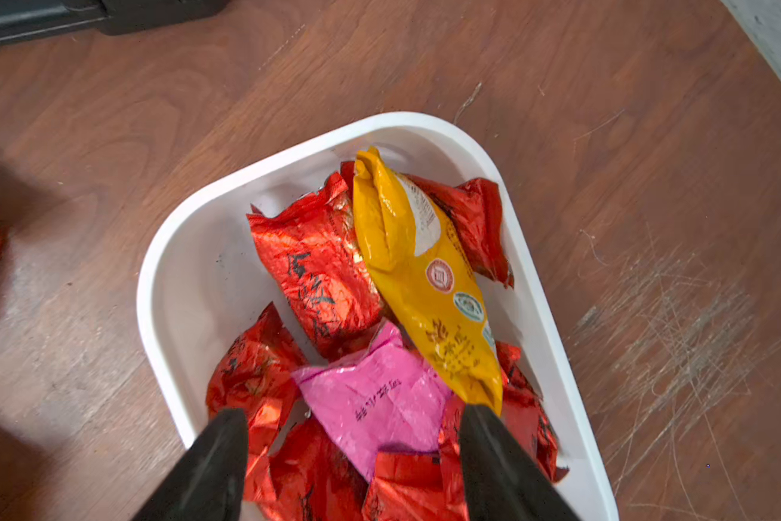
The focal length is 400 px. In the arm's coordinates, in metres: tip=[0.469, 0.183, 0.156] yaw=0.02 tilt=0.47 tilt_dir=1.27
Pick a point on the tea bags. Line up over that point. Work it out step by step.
Tea bags: pixel (317, 261)
Where the gripper would land: (326, 309)
Offset right in the image ~ -0.005 m
Offset up in the image ~ 0.022 m
Image right, in the arm's axes = (cos(yaw), sin(yaw)) = (cos(0.02), sin(0.02)) = (1.000, 0.020)
Image up, in the arm's axes = (-sin(yaw), cos(yaw)) = (-0.020, 1.000)
Move = offset right * image right + offset up * image up = -0.005 * (1.000, 0.020) + 0.022 * (-0.020, 1.000) = (-0.005, 0.022) m
New position = tip + move = (0.469, 0.183) + (-0.005, 0.022) = (0.464, 0.205) m
Length of the move = sqrt((-0.005)**2 + 0.022**2) = 0.023 m
Lined up before moving (within 0.02 m)? 0.023 >= 0.02, so no
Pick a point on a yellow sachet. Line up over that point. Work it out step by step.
Yellow sachet: pixel (427, 279)
Where the gripper would land: (326, 309)
Offset right in the image ~ 0.040 m
Offset up in the image ~ 0.019 m
Image right, in the arm's axes = (cos(yaw), sin(yaw)) = (cos(0.02), sin(0.02)) = (1.000, 0.020)
Image up, in the arm's axes = (-sin(yaw), cos(yaw)) = (-0.020, 1.000)
Move = offset right * image right + offset up * image up = 0.040 * (1.000, 0.020) + 0.019 * (-0.020, 1.000) = (0.040, 0.020) m
New position = tip + move = (0.469, 0.183) + (0.040, 0.020) = (0.509, 0.203) m
Length of the move = sqrt(0.040**2 + 0.020**2) = 0.045 m
Lined up before moving (within 0.02 m)? 0.045 >= 0.02, so no
